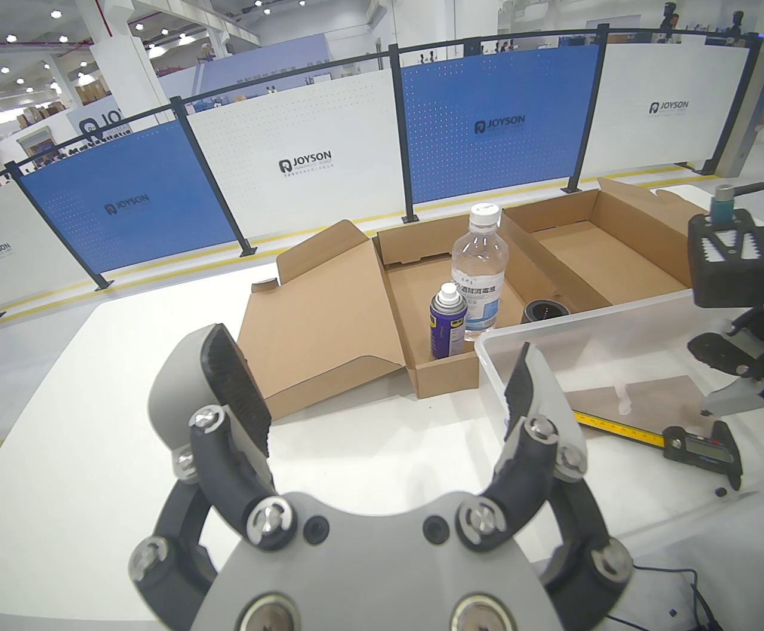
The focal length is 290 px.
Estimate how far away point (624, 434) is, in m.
0.285
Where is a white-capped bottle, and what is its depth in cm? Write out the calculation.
Position in the image: (481, 253)
Opposite edges: (452, 272), (504, 272)
Apparent size = 504 − 452 = 52 px
Real size ≈ 5.9 cm
Distance = focal length × real size ÷ apparent size = 290 × 5.9 ÷ 52 = 32.9 cm
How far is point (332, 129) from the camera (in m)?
2.014
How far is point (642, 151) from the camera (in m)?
2.274
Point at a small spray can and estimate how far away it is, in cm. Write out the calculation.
Position in the image: (449, 305)
Opposite edges: (430, 320), (465, 320)
Apparent size = 465 − 430 = 35 px
Real size ≈ 4.0 cm
Distance = focal length × real size ÷ apparent size = 290 × 4.0 ÷ 35 = 33.1 cm
